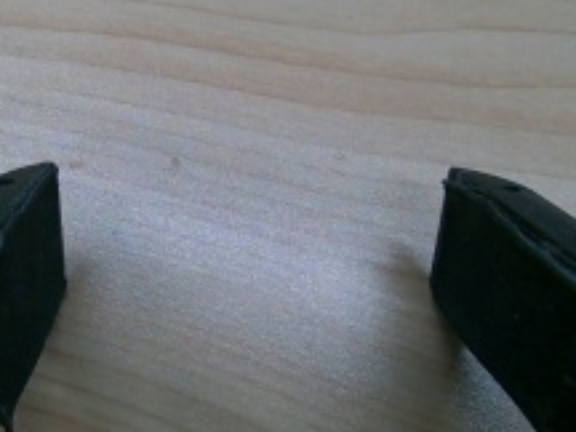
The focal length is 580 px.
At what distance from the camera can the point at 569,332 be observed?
7.0 centimetres

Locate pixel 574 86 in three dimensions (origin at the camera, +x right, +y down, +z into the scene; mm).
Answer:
(63, -29, 138)

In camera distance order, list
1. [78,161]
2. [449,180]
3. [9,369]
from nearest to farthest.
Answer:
1. [9,369]
2. [449,180]
3. [78,161]

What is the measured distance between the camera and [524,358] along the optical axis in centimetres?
7.8

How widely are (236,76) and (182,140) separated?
0.020m

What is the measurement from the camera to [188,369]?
0.099 m

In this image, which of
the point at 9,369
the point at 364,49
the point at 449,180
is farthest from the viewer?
the point at 364,49

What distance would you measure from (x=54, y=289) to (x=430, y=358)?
65 millimetres

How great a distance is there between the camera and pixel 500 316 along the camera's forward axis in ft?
0.269

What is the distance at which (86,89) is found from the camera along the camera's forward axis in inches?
4.73

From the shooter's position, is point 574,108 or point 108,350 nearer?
point 108,350

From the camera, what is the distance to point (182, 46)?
0.128 m

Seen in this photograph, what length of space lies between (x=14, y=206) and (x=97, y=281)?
0.034m

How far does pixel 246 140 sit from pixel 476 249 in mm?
53

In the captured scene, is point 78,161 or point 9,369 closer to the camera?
point 9,369

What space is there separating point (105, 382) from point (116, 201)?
34 mm

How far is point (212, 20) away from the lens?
13.3cm

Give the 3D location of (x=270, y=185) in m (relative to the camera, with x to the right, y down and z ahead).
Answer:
(-0.004, -0.006, 0.117)

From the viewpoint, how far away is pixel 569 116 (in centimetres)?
13.4

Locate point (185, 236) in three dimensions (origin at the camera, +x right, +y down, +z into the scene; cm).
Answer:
(-2.0, 0.4, 10.9)

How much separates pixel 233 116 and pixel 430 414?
0.222 feet

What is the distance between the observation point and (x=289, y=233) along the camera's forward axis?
113 mm
